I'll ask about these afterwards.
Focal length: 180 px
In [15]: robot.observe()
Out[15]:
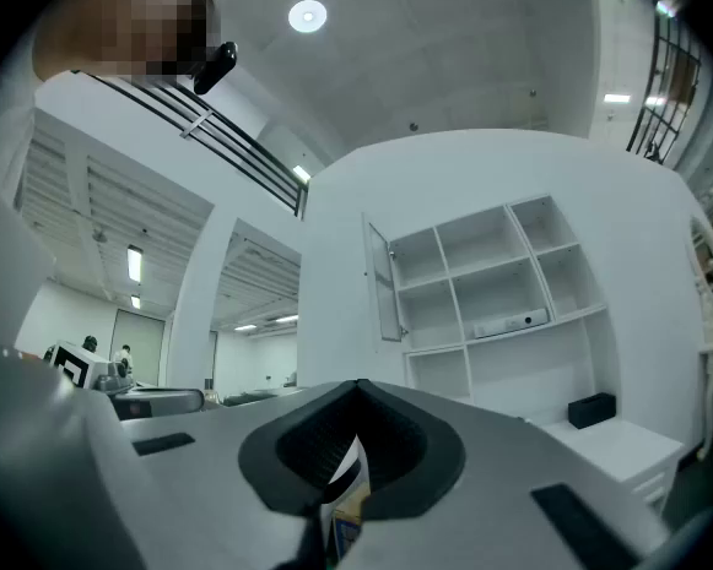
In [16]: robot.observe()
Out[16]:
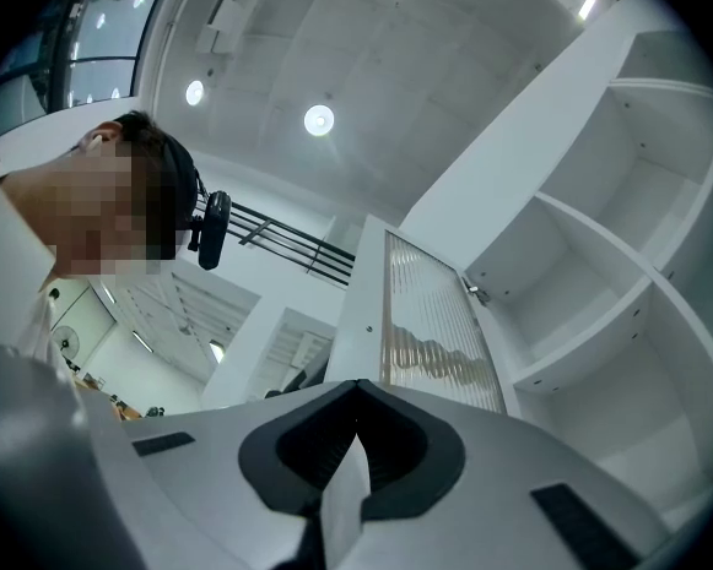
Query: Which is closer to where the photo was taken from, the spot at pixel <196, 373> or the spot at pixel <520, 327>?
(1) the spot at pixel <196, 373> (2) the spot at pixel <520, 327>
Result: (2) the spot at pixel <520, 327>
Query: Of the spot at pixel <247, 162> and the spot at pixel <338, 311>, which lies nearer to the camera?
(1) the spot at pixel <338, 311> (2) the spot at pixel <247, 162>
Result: (1) the spot at pixel <338, 311>
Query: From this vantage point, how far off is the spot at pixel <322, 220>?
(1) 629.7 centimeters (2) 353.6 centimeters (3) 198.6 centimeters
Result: (2) 353.6 centimeters
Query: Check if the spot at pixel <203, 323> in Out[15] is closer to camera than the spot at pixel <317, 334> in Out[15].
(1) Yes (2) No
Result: (1) Yes
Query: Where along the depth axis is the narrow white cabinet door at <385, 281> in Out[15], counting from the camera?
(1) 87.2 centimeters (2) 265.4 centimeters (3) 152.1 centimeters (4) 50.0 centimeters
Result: (1) 87.2 centimeters
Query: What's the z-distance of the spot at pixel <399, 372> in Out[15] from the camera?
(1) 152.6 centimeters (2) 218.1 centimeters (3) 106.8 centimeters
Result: (3) 106.8 centimeters
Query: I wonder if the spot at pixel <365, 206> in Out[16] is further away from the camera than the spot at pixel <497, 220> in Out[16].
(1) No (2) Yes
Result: (2) Yes
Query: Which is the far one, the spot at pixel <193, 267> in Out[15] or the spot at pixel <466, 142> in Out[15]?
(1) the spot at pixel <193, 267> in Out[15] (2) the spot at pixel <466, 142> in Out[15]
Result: (2) the spot at pixel <466, 142> in Out[15]
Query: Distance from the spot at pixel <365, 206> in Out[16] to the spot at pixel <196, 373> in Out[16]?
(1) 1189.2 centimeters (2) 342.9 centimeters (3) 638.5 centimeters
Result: (3) 638.5 centimeters
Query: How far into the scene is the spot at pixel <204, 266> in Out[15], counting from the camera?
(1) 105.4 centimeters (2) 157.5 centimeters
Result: (1) 105.4 centimeters
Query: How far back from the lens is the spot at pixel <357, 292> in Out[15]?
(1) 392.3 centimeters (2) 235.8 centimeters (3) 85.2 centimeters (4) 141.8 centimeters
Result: (4) 141.8 centimeters
